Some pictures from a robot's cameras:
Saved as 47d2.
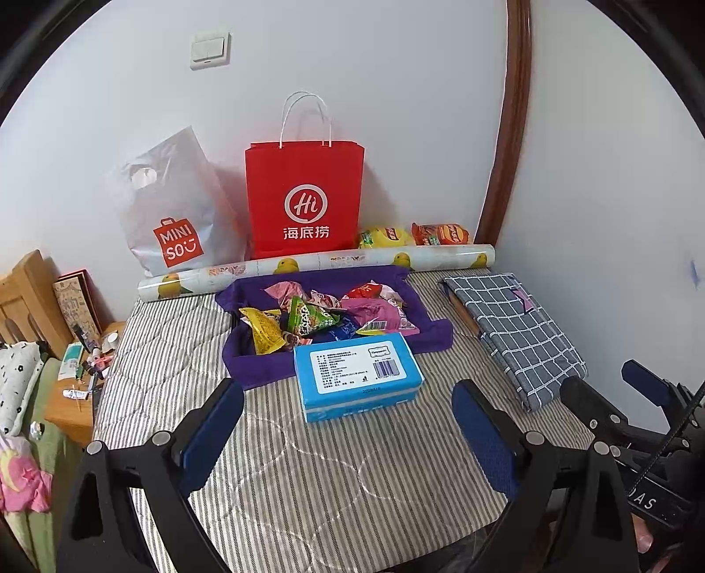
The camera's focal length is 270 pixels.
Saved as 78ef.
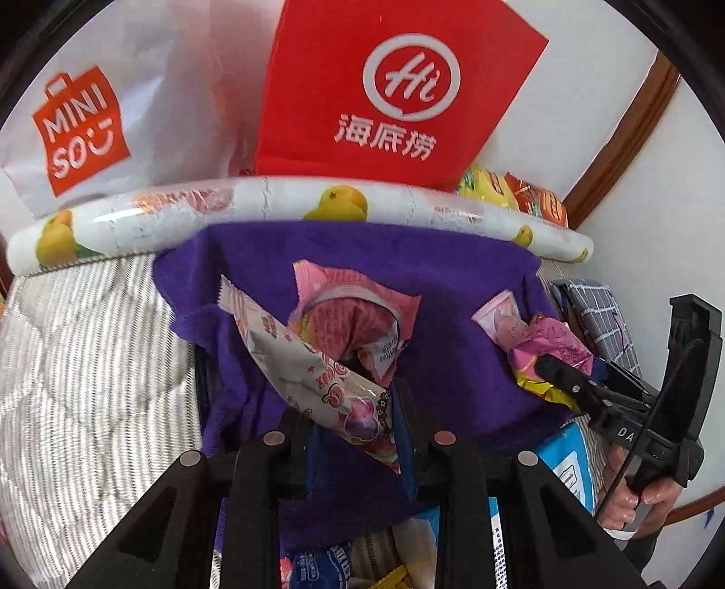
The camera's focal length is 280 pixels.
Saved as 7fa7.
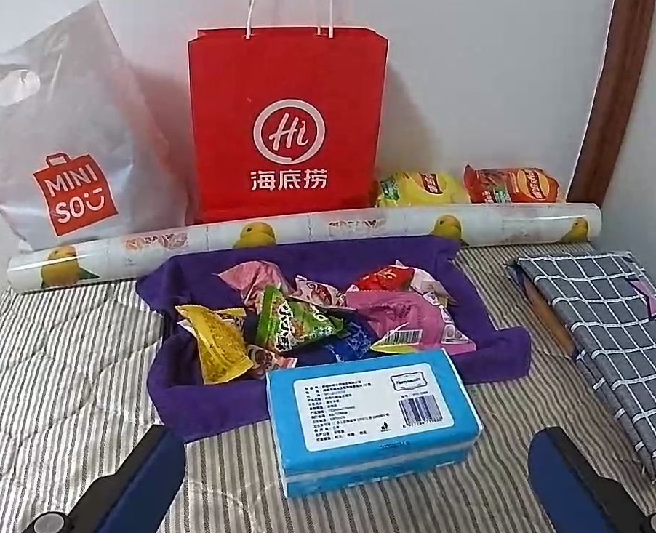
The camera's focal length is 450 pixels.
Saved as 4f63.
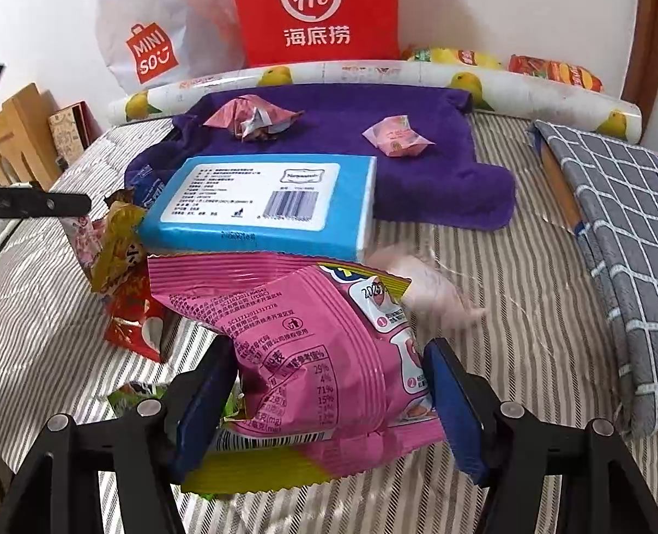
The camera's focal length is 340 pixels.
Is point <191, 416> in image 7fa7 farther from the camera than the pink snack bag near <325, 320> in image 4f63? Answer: yes
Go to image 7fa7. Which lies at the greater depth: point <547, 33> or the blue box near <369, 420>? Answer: point <547, 33>
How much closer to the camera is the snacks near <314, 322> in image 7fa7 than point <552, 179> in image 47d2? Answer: 8.9 cm
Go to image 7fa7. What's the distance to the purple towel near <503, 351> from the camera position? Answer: approximately 41.2 cm
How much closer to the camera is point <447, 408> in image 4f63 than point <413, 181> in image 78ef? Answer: 18.1 cm
